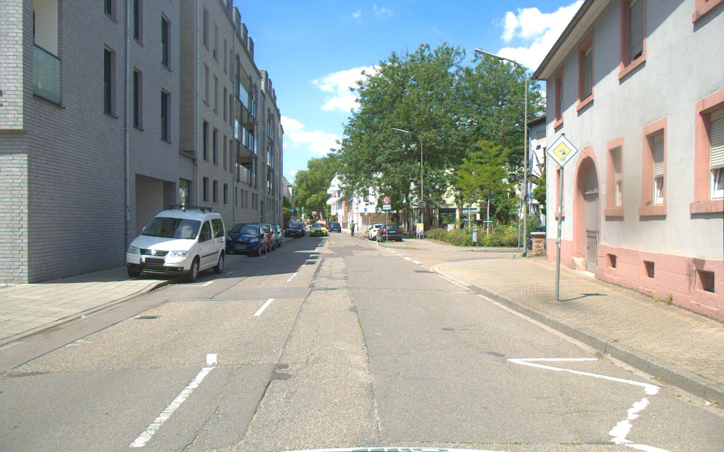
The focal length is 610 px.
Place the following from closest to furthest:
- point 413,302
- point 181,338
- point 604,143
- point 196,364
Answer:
point 196,364 → point 181,338 → point 413,302 → point 604,143

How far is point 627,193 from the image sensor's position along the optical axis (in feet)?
44.9

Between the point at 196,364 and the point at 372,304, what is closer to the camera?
the point at 196,364

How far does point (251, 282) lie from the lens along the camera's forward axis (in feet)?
52.8

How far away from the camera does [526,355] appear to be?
7319 millimetres

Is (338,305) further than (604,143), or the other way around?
(604,143)

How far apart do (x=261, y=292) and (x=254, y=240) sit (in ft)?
49.9

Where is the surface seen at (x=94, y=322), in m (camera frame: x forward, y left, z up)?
(9.92, 4.46, -1.55)

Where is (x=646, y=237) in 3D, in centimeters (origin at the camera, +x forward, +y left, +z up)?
(1231, -564, -30)

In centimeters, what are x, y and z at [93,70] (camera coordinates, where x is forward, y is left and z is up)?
(1737, 782, 413)

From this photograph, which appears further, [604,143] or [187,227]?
[187,227]

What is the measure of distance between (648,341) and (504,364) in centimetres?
198

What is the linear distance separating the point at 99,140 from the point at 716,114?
15626 mm

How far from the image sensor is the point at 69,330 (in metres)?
9.15

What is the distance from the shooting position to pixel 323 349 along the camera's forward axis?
286 inches

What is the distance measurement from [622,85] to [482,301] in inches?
236

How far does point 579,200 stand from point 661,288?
7.62 m

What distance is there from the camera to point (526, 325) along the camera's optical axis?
9.49 metres

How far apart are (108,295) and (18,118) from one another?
432cm

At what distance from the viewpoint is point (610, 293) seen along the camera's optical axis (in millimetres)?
12226

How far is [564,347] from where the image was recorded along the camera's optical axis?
7.88 meters

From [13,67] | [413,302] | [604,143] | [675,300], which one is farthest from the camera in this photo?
[604,143]

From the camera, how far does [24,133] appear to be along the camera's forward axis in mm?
13609
